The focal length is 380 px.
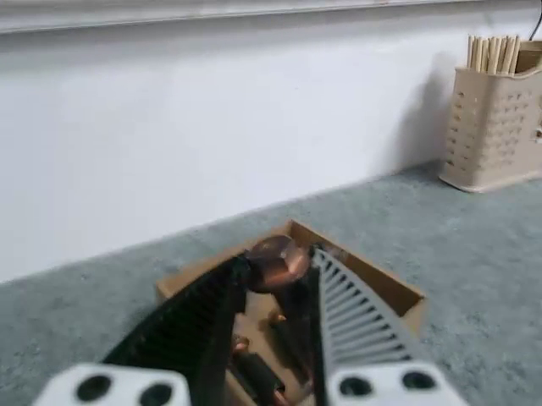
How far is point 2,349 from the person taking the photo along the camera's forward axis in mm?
324

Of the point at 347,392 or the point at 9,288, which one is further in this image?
the point at 9,288

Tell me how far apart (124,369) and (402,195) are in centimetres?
52.0

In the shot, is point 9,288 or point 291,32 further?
point 291,32

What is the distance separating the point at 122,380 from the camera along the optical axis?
73 millimetres

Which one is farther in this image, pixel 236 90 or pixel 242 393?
pixel 236 90

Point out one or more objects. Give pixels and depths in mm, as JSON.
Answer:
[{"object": "bolt", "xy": [273, 265], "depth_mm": 111}, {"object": "beige holder", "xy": [500, 111], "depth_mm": 506}]

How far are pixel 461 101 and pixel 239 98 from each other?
311 mm

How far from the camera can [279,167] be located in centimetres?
51.7

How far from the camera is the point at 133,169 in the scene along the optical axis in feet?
1.39

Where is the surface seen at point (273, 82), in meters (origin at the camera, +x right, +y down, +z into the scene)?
(0.003, -0.146, 0.463)

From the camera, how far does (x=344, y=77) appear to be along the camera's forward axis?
0.51 m

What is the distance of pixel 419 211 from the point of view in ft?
1.65

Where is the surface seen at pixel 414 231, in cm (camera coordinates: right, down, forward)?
(17.3, 3.4, 46.1)

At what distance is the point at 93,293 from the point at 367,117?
0.42 meters

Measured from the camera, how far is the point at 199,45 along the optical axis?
40.4 centimetres

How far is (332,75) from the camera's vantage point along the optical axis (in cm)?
50.1

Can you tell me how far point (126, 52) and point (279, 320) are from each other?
0.29 metres
